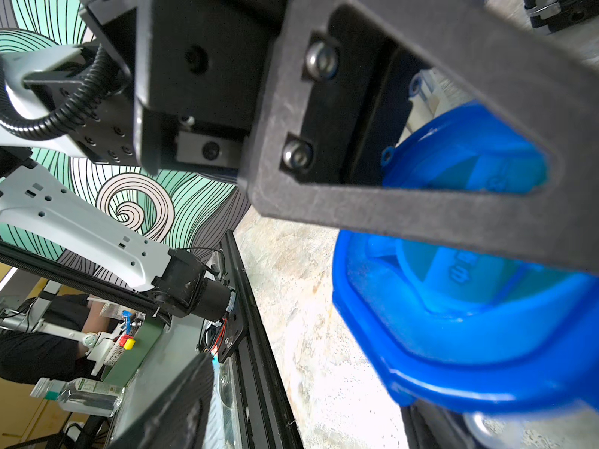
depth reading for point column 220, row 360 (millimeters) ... 393
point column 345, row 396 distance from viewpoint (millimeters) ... 226
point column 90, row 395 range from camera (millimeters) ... 681
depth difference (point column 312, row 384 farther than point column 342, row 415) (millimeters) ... 38
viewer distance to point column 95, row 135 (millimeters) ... 160
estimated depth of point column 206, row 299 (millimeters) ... 428
